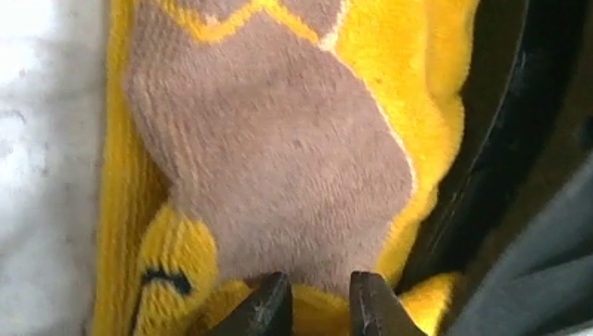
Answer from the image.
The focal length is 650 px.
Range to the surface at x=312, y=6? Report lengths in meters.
0.144
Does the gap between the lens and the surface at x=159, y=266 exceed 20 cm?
no
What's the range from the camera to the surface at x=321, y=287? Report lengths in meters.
0.153
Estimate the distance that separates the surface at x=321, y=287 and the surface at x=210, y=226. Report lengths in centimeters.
4.0
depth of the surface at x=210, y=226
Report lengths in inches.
4.9
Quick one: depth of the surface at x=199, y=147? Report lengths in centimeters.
12.5
